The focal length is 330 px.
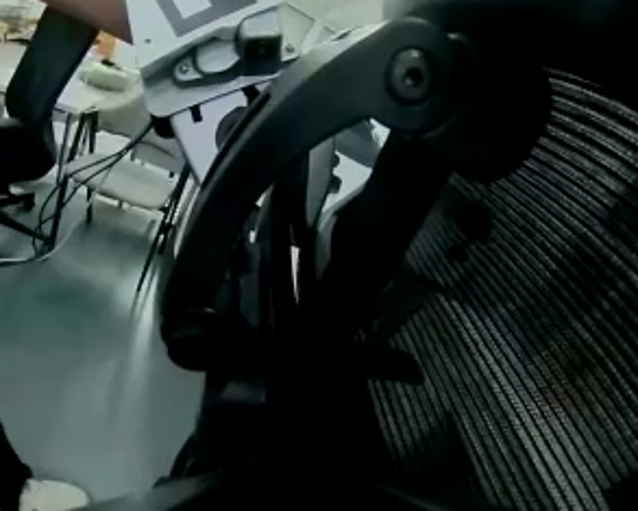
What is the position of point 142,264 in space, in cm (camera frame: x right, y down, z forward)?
(-83.0, 2.1, 144.2)

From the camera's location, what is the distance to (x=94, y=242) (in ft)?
4.507

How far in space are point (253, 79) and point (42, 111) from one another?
1.165 m

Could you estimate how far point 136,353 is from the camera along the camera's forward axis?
1039mm

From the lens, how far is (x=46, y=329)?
0.903 m

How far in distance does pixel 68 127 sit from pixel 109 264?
812 millimetres

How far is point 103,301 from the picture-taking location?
1.143 meters

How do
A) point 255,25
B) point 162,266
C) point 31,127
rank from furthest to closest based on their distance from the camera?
1. point 162,266
2. point 31,127
3. point 255,25

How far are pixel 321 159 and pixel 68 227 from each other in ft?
5.374

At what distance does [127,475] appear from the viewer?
0.691 meters

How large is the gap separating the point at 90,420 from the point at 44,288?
58.9 centimetres

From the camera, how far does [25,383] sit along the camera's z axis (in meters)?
0.719

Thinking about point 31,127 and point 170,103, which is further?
point 31,127

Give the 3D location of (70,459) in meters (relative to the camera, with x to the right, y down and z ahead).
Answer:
(-0.672, 0.524, 0.637)

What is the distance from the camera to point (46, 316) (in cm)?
94.1

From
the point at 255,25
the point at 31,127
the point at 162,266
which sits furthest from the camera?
the point at 162,266

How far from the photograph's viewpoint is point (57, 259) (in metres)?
1.168

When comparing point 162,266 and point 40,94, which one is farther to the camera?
point 162,266

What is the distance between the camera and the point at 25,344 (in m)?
0.811

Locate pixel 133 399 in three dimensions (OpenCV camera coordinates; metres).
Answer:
(-0.597, 0.444, 0.894)

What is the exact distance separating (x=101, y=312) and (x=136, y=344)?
199 millimetres

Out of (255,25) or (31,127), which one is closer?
(255,25)

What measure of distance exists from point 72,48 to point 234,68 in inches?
44.71
